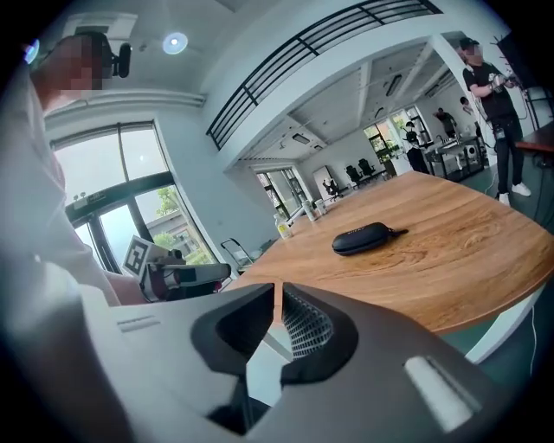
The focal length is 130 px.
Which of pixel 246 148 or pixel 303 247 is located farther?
pixel 246 148

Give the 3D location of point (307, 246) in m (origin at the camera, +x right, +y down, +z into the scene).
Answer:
(0.123, 0.117, 0.560)

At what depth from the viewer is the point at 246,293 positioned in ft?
0.259

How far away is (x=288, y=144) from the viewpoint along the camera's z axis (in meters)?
3.813

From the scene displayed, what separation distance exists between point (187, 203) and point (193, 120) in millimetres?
2358

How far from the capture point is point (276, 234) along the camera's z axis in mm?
3566

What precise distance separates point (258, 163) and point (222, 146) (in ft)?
4.235

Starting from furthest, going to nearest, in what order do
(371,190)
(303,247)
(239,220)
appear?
1. (239,220)
2. (371,190)
3. (303,247)

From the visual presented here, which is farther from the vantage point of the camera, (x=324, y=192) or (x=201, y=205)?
(x=324, y=192)

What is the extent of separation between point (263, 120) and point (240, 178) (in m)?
1.599

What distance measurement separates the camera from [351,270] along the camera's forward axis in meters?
0.288

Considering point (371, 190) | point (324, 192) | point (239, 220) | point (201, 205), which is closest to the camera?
point (371, 190)

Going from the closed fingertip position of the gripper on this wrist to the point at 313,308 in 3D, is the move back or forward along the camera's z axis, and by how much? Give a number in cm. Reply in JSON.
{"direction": "back", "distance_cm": 4.1}

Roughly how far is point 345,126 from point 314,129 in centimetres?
151.9

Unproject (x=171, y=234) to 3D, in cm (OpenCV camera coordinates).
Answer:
(-204.6, 28.0, 207.7)

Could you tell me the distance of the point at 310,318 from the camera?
67 millimetres

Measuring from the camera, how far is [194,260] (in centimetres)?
225.9

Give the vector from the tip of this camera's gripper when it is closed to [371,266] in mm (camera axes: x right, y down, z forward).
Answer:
(224, 57, 155)

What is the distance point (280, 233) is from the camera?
0.809 m

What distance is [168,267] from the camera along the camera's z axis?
0.155m

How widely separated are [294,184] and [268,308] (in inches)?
231.43

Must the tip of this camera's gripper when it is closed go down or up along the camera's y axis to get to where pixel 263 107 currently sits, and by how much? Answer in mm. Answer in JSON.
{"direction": "up", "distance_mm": 2053}

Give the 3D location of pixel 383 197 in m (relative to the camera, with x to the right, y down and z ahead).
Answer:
(0.529, -0.110, 0.558)

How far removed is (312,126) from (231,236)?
3650 millimetres

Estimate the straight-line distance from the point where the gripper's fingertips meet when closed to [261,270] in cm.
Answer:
51.9

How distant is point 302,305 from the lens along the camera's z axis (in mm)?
73

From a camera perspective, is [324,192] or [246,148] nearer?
[246,148]
